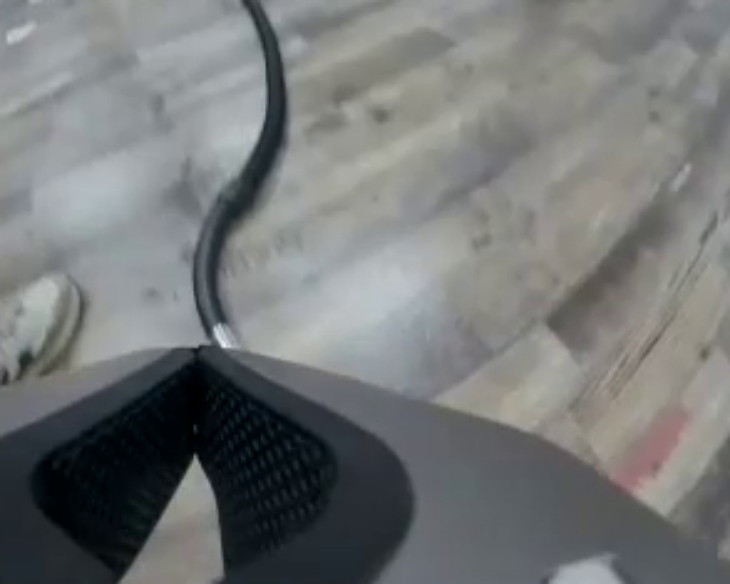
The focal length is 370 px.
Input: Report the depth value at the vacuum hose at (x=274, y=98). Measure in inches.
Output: 25.4 in
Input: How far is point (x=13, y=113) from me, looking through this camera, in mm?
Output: 662 mm
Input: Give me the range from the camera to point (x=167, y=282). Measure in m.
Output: 0.513 m
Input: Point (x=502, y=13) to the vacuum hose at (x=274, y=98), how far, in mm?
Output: 648 mm
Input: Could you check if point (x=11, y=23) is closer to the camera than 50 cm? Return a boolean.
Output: false
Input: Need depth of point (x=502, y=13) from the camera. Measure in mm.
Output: 822 mm
